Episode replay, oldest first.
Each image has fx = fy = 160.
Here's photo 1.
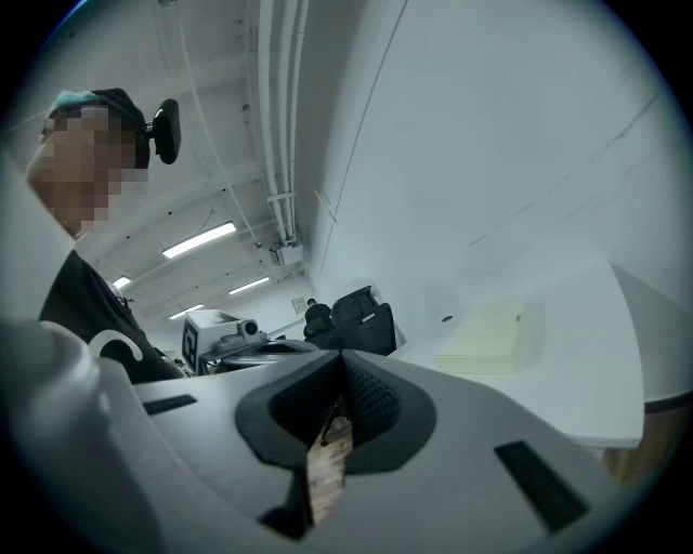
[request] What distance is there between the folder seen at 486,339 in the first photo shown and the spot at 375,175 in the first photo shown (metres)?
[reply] About 1.19 m.
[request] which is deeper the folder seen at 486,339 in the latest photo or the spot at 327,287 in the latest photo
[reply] The spot at 327,287 in the latest photo.
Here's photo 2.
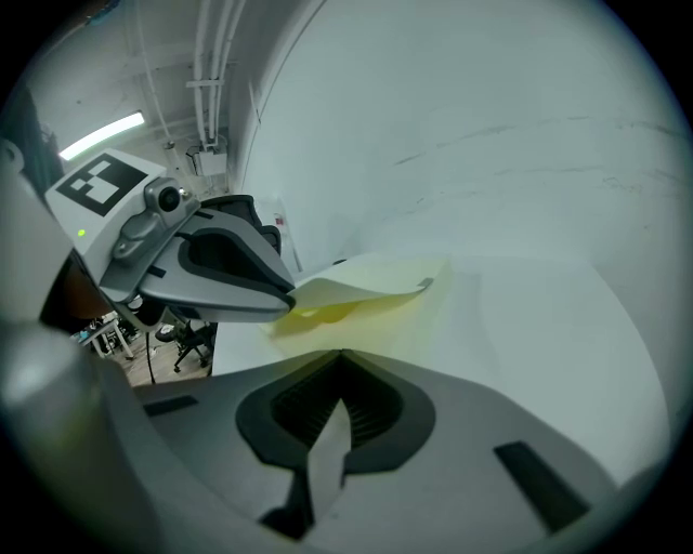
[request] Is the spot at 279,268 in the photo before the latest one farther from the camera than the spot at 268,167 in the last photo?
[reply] Yes.
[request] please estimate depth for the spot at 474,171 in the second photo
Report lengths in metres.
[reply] About 0.31 m.
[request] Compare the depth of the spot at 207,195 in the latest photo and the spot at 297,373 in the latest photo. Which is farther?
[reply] The spot at 207,195 in the latest photo.
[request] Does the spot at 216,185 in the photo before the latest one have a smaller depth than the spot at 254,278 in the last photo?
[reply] No.
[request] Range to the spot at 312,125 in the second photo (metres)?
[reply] About 0.67 m.
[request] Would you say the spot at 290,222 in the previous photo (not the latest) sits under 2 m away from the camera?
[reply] No.
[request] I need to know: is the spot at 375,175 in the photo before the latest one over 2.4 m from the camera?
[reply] No.
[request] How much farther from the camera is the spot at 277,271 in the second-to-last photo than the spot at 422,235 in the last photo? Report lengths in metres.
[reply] 4.36 m.
